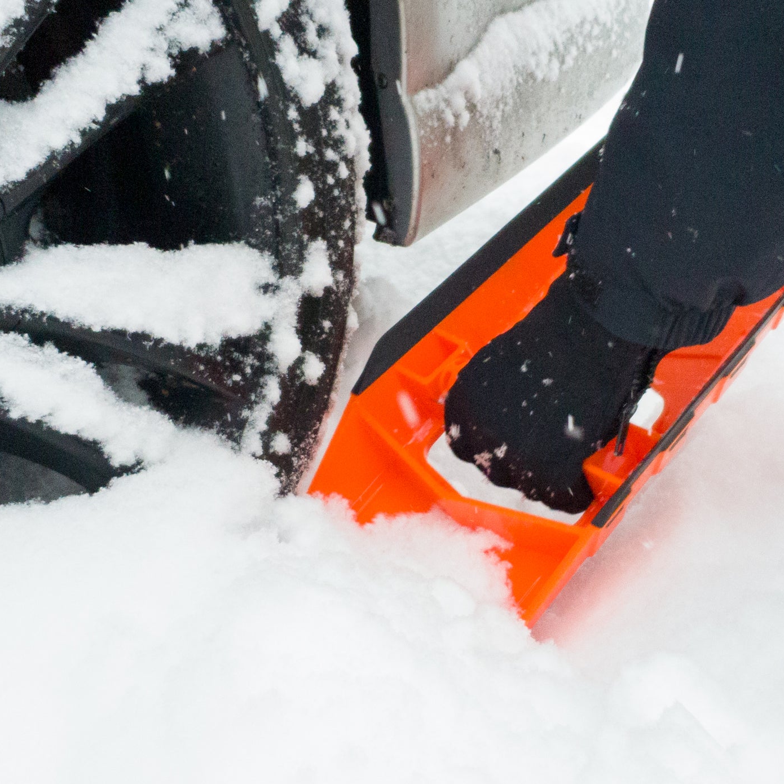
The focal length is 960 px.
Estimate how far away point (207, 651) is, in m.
0.515
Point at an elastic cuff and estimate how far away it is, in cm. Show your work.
Position in the image: (647, 316)
Opposite edges: (575, 296), (718, 334)
Apparent size = sqrt((718 - 575)^2 + (334 - 296)^2) = 148 px
Physical size ≈ 9.0 cm
Depth = focal length * physical size / apparent size = 960 * 9.0 / 148 = 58.4 cm
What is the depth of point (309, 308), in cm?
62.7
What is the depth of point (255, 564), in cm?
56.9
